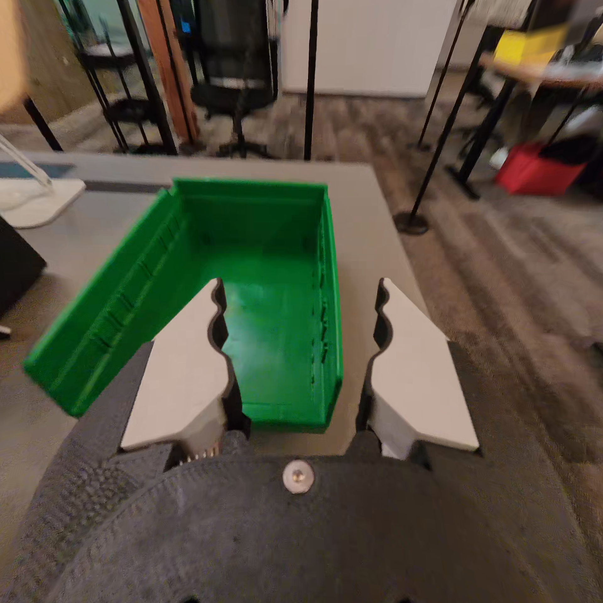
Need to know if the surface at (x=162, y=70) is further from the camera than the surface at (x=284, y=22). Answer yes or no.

No

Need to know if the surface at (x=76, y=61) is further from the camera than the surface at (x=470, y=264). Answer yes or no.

Yes

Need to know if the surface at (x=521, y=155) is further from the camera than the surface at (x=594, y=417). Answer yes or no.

Yes

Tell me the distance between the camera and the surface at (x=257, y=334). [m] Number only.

0.3

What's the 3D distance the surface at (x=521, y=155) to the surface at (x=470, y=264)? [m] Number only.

1.2

